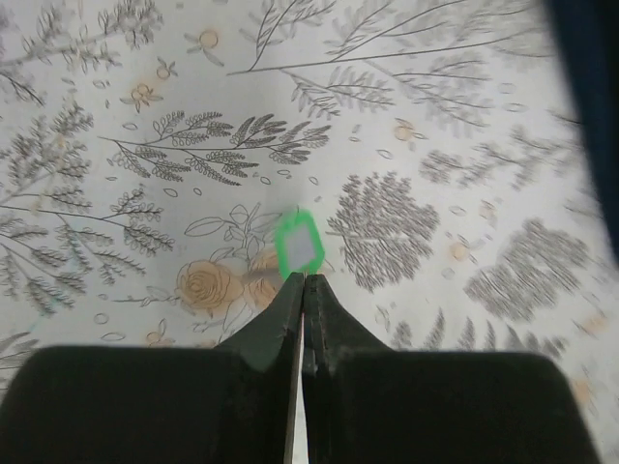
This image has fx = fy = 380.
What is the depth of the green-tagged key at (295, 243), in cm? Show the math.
True size ≈ 2.3 cm
Endpoints: (275, 248), (319, 239)
Size in pixels = sqrt((319 - 275)^2 + (248 - 239)^2) = 45 px
Depth = focal length * true size / size in pixels = 380 * 2.3 / 45 = 19.4 cm
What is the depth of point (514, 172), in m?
0.206
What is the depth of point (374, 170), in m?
0.197
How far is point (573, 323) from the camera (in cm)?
22.0
